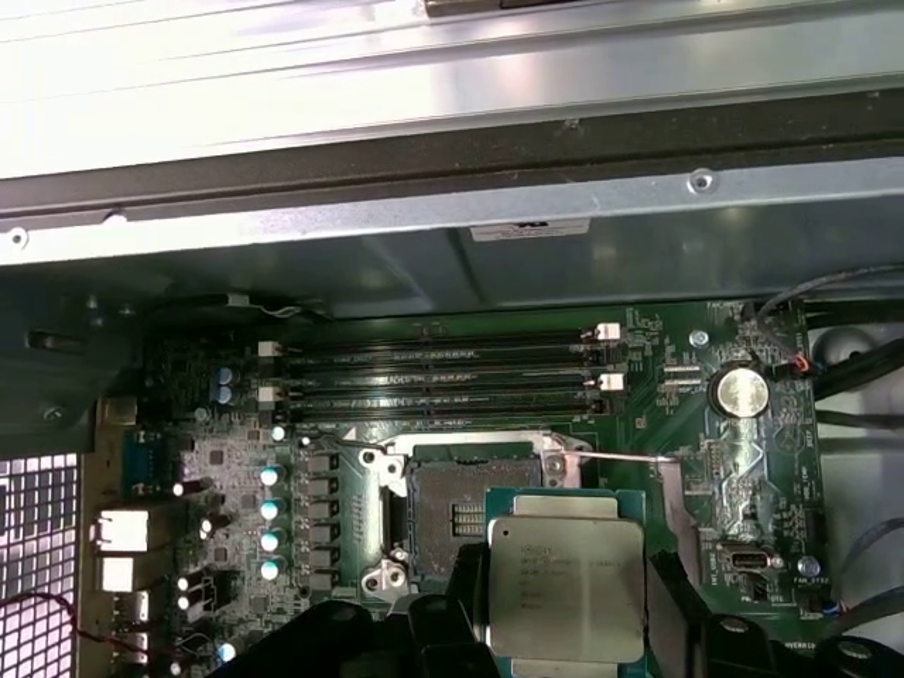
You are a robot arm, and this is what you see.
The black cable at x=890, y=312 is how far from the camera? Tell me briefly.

Roughly 24.0 cm.

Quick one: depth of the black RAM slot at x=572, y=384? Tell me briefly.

The black RAM slot at x=572, y=384 sits about 24.0 cm away.

